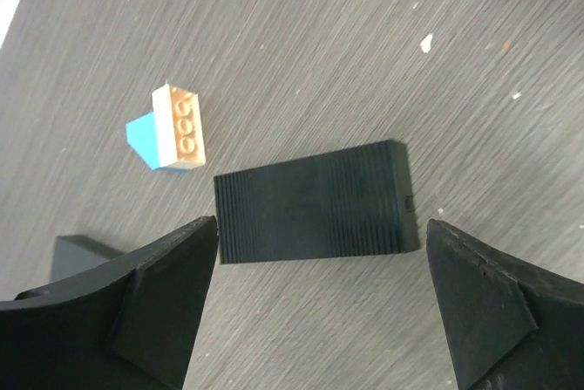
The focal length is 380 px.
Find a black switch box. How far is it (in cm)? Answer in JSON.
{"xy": [322, 206], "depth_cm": 23.4}
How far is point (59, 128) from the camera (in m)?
0.434
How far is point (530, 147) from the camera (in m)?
0.204
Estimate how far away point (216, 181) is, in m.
0.276
